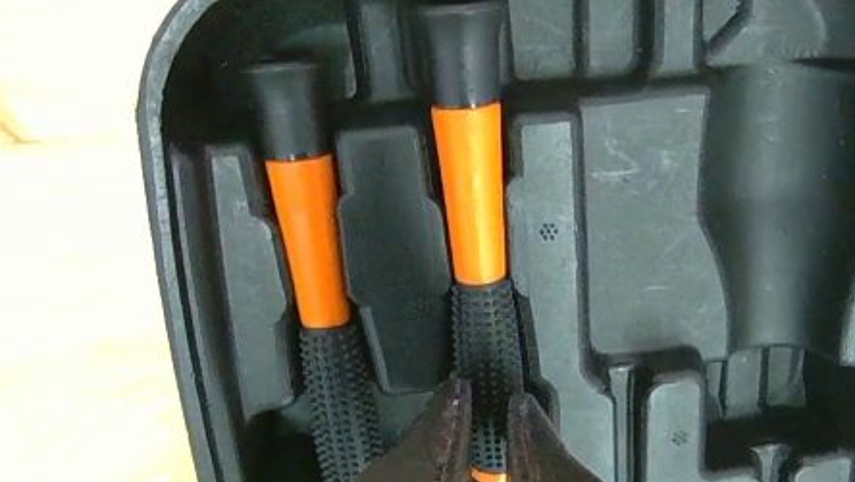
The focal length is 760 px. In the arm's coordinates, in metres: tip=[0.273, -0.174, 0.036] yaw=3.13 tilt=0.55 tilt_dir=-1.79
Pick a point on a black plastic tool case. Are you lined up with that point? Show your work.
Black plastic tool case: pixel (780, 145)
Where the gripper would land: (474, 352)
Offset right in the image ~ 0.060 m
Offset up in the image ~ 0.049 m
Image right, in the arm's axes = (cos(yaw), sin(yaw)) = (cos(3.13), sin(3.13)) = (-1.000, 0.012)
Image up, in the arm's axes = (-sin(yaw), cos(yaw)) = (-0.012, -1.000)
Move = offset right * image right + offset up * image up = 0.060 * (-1.000, 0.012) + 0.049 * (-0.012, -1.000) = (-0.061, -0.048) m
Goal = tip + move = (0.273, -0.174) + (-0.061, -0.048) = (0.212, -0.222) m
Distance to move = sqrt((-0.061)**2 + (-0.048)**2) = 0.078 m
Lined up (within 0.02 m)? 0.078 >= 0.02, so no
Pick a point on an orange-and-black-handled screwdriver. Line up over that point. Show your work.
Orange-and-black-handled screwdriver: pixel (465, 24)
Where the gripper would land: (474, 352)
Offset right in the image ~ -0.006 m
Offset up in the image ~ 0.070 m
Image right, in the arm's axes = (cos(yaw), sin(yaw)) = (cos(3.13), sin(3.13)) = (-1.000, 0.012)
Image up, in the arm's axes = (-sin(yaw), cos(yaw)) = (-0.012, -1.000)
Move = offset right * image right + offset up * image up = -0.006 * (-1.000, 0.012) + 0.070 * (-0.012, -1.000) = (0.005, -0.070) m
Goal = tip + move = (0.273, -0.174) + (0.005, -0.070) = (0.278, -0.244) m
Distance to move = sqrt(0.005**2 + (-0.070)**2) = 0.070 m
Lined up to begin with (within 0.02 m)? 0.070 >= 0.02, so no
